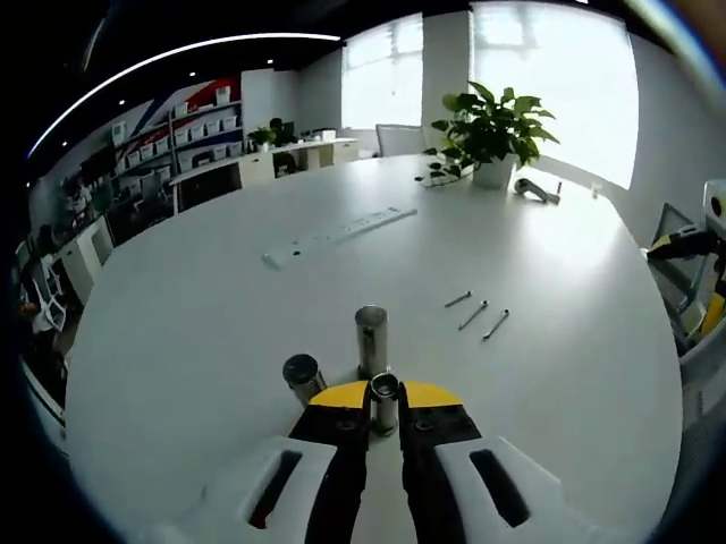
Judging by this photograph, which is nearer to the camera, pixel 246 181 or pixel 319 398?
pixel 319 398

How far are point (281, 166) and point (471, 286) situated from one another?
157.11 inches

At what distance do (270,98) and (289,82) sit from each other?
23.21 inches

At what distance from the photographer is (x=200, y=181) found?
3273mm

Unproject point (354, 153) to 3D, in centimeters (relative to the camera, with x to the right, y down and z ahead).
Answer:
(-32.9, -162.2, 285.8)

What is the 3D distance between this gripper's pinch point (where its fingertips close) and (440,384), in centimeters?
7.6

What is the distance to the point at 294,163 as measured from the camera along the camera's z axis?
11.479 ft

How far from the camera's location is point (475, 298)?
0.829 ft

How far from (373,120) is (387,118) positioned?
281mm

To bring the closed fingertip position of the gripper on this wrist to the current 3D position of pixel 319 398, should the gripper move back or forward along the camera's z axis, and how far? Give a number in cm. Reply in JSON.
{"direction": "back", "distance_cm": 2.6}

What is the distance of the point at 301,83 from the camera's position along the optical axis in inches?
146.99

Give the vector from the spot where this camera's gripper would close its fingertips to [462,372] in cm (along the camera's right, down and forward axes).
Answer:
(6.5, 2.1, 6.3)

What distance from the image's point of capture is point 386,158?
108.7 cm

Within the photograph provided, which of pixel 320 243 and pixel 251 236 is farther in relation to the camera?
pixel 251 236

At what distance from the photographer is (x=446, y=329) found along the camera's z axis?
218mm

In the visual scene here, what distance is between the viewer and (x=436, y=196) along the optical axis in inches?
21.83

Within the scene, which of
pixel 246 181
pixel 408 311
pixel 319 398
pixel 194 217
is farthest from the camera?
pixel 246 181

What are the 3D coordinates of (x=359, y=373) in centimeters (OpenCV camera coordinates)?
(-1.6, 7.8, 18.0)

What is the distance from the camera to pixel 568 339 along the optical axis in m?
0.193

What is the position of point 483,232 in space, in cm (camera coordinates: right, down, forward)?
(18.7, -7.7, 39.5)

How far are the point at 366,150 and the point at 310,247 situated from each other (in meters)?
3.588

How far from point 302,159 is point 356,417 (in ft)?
13.033

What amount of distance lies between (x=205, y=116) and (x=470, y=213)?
5185 millimetres

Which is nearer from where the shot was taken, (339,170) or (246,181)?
(339,170)

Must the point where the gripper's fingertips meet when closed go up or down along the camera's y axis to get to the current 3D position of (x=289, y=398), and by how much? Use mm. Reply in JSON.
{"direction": "down", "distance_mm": 36}

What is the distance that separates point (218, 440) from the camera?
0.384 ft

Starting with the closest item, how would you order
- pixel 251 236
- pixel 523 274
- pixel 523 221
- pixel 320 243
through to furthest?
pixel 523 274
pixel 320 243
pixel 251 236
pixel 523 221
